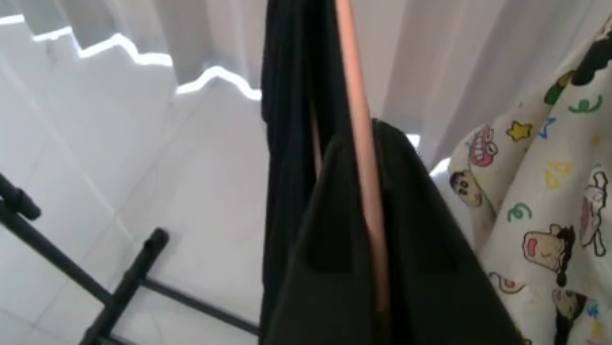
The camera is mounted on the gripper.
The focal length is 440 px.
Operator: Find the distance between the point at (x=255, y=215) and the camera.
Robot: 1.211m
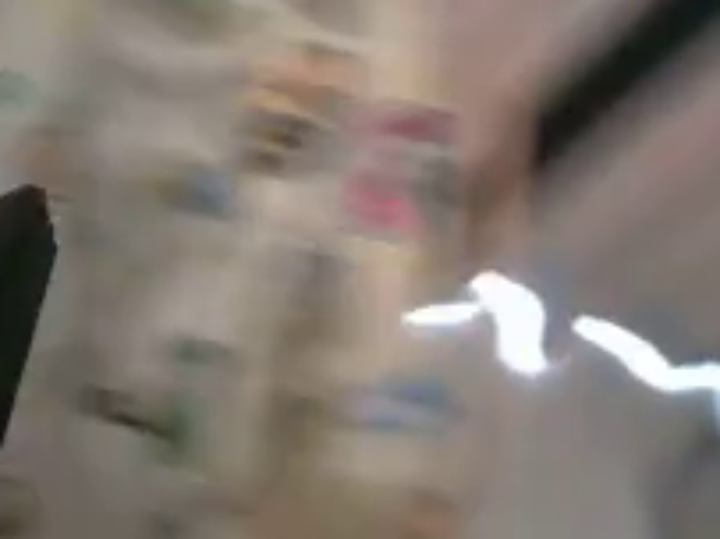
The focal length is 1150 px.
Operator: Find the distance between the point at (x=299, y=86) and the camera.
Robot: 0.271m
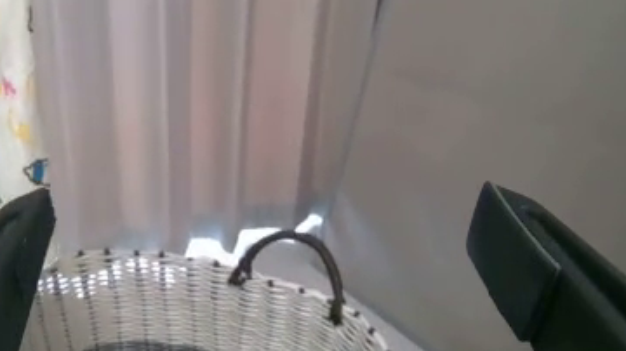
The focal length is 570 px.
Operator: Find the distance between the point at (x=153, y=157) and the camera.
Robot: 1.404m
